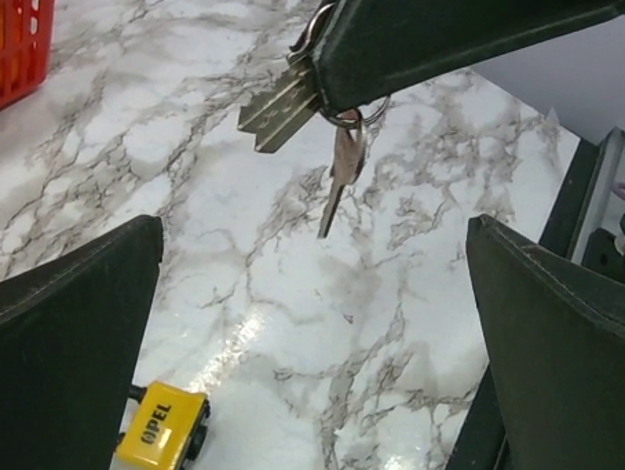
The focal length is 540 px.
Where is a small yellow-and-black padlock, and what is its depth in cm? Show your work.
Pixel: (160, 429)
Endpoints: (129, 425), (202, 443)
Size in the image = √((202 − 129)² + (443 − 425)²) = 75 px
True size ≈ 4.1 cm
Distance from the camera = focal length × true size / size in the image = 540 × 4.1 / 75 = 29.5 cm
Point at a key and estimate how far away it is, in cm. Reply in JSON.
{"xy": [277, 112], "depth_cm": 11.4}
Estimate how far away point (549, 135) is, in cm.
65.9
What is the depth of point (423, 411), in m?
0.380
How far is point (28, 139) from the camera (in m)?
0.429
